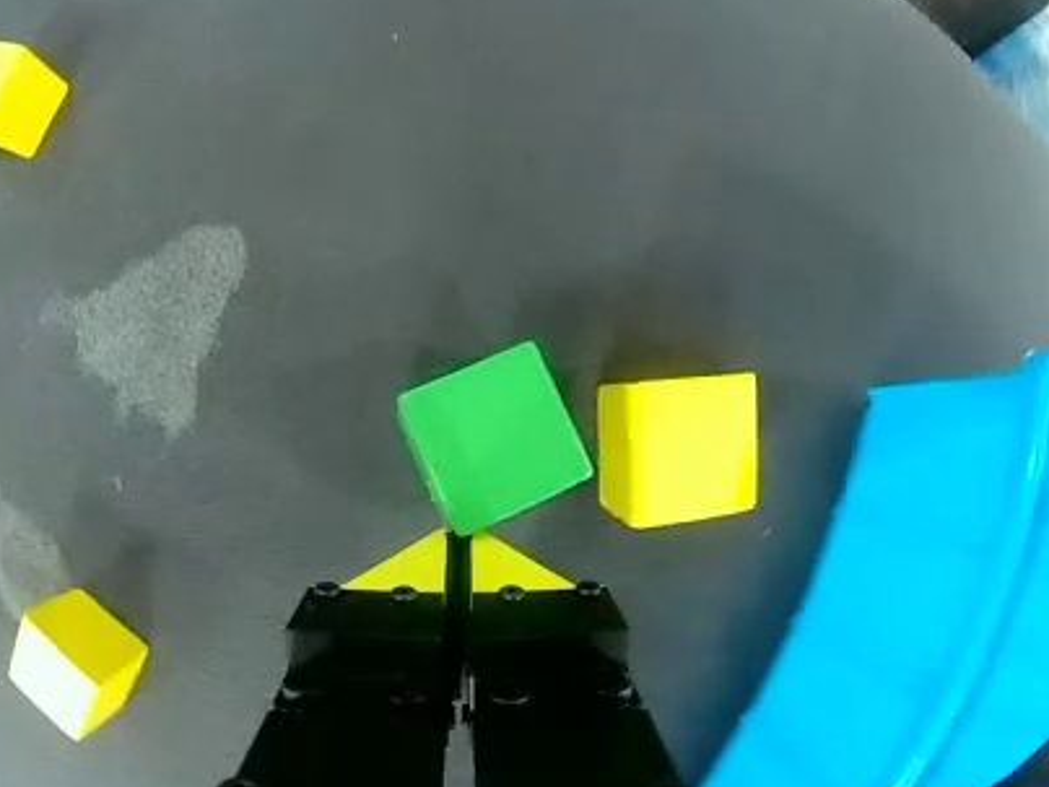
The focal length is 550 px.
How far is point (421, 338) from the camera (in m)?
0.13
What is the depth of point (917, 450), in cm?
10.6
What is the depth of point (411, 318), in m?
0.13
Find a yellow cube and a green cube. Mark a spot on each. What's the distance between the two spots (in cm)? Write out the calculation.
Yellow cube: at (678, 435), depth ≈ 10.3 cm
Green cube: at (494, 440), depth ≈ 10.1 cm
Difference in the image plane ≈ 3.7 cm
Depth difference = 10.3 - 10.1 = 0.2 cm
Straight-line distance = sqrt(difference in the image plane^2 + depth difference^2) = sqrt(3.7^2 + 0.2^2) = 3.7 cm
